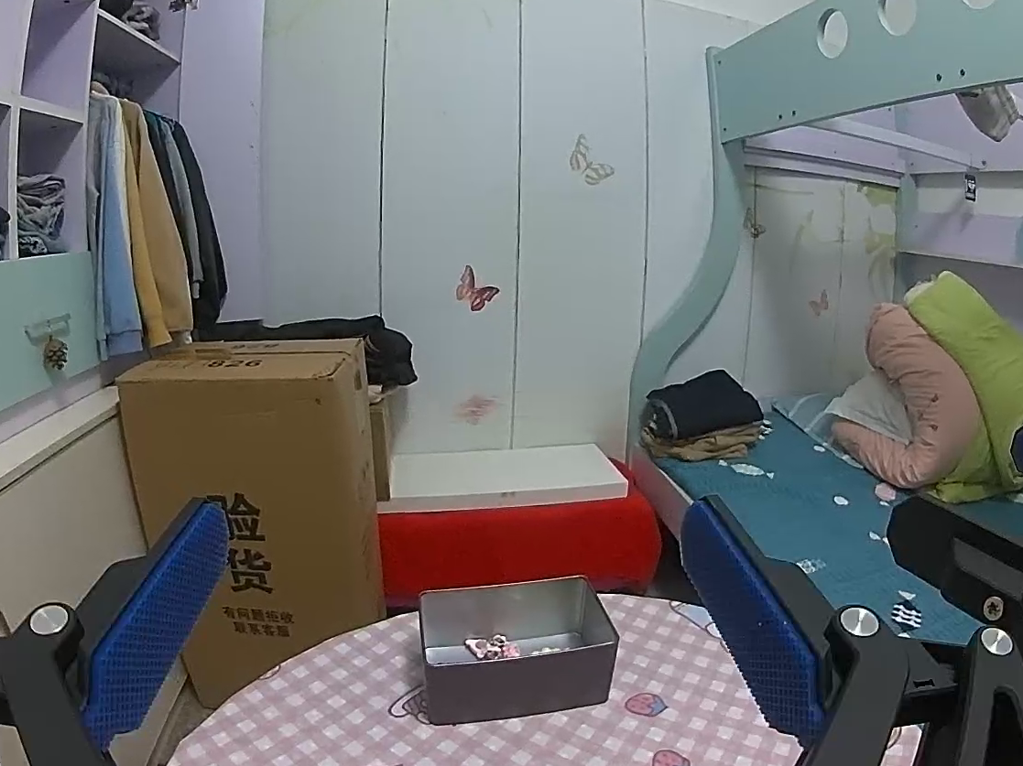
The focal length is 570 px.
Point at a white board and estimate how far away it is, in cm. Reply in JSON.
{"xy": [448, 199], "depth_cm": 160.3}
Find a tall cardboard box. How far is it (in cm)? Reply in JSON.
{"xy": [260, 426], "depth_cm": 92.8}
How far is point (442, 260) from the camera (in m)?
1.636
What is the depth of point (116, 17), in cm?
106.7
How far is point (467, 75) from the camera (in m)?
1.535
